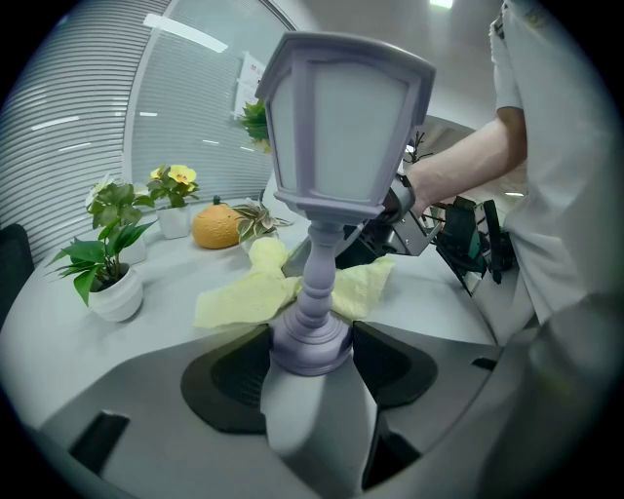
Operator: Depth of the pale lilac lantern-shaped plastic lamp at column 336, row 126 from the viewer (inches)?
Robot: 1.4 inches
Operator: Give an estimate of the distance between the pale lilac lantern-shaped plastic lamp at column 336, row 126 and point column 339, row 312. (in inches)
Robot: 4.2 inches
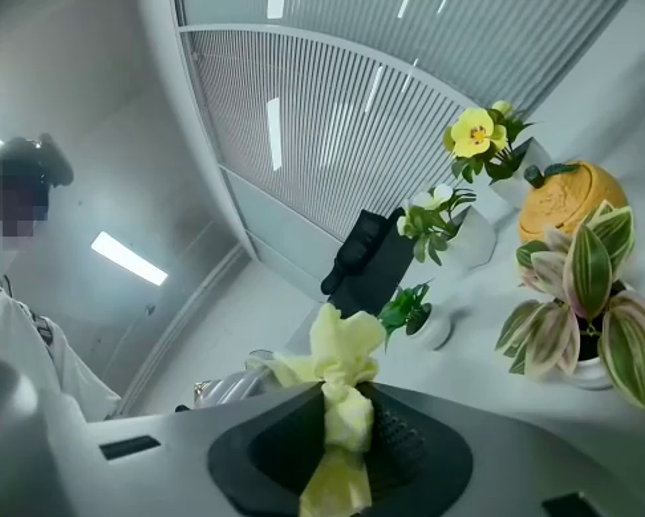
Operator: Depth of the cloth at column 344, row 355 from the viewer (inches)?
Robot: 3.9 inches
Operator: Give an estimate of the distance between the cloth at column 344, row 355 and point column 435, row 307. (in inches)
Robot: 7.2 inches
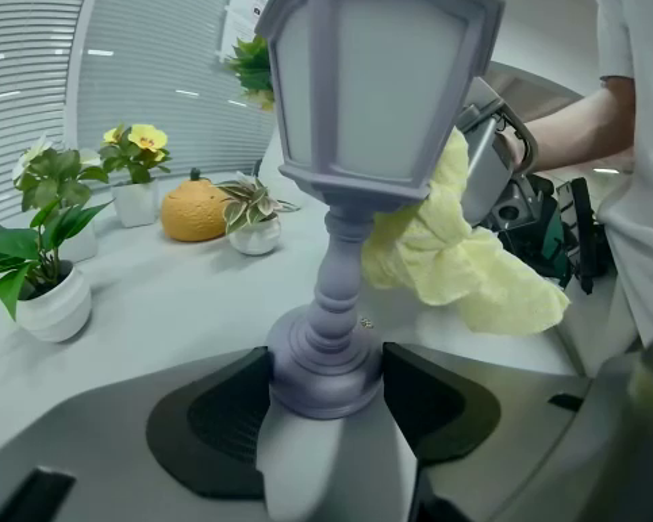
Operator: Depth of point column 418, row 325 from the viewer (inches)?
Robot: 6.3 inches
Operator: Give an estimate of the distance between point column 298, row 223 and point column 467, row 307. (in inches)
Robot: 11.2 inches
